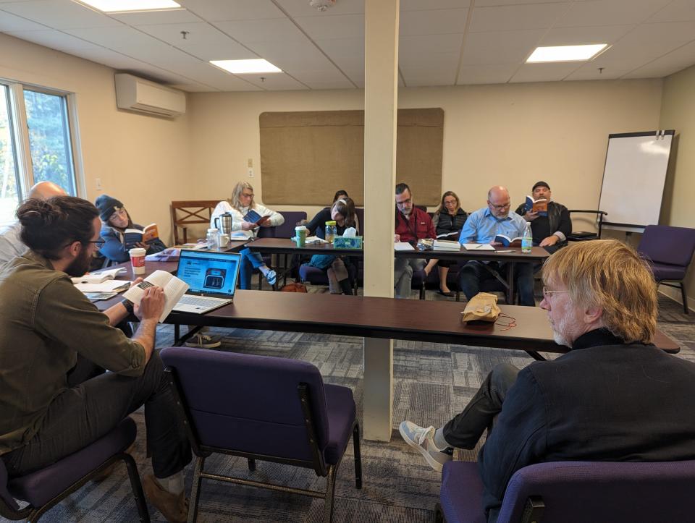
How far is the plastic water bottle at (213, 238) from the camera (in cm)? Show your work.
Endpoints: (212, 228), (212, 249)
Physical span ≈ 17.9 cm
Apparent span = 249 - 228 = 21 px
Focal length ≈ 430 px
Depth = focal length * physical span / apparent span = 430 * 17.9 / 21 = 366.5 cm
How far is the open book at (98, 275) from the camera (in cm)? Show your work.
Endpoints: (73, 282), (126, 270)
Physical span ≈ 30.1 cm
Apparent span = sqrt((126 - 73)^2 + (282 - 270)^2) = 54 px
Depth = focal length * physical span / apparent span = 430 * 30.1 / 54 = 239.7 cm
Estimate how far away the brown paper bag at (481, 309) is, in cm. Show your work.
Endpoints: (462, 311), (500, 311)
Physical span ≈ 15.7 cm
Apparent span = 500 - 462 = 38 px
Depth = focal length * physical span / apparent span = 430 * 15.7 / 38 = 177.7 cm
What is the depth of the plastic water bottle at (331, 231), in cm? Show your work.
Endpoints: (331, 220), (331, 243)
Physical span ≈ 21.9 cm
Apparent span = 243 - 220 = 23 px
Depth = focal length * physical span / apparent span = 430 * 21.9 / 23 = 409.4 cm
